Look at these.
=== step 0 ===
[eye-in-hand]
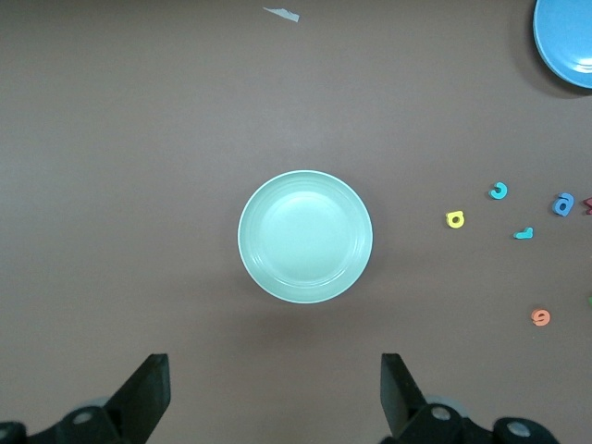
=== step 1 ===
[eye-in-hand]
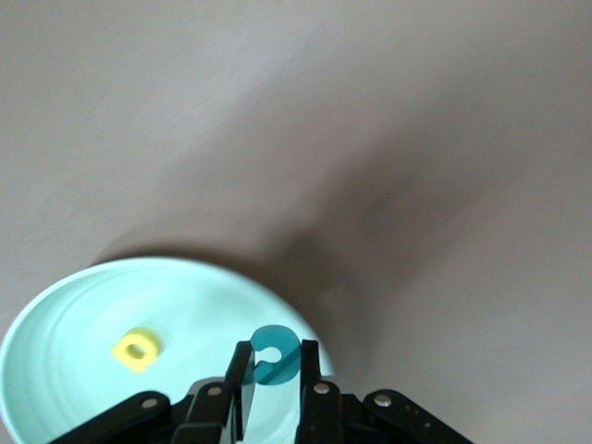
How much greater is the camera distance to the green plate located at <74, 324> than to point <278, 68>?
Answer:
~1.2in.
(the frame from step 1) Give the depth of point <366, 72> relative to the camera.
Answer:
~7.3in.
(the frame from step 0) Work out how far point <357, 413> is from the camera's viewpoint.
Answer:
~22.8in.
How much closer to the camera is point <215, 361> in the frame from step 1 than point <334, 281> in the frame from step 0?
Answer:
12.5in.
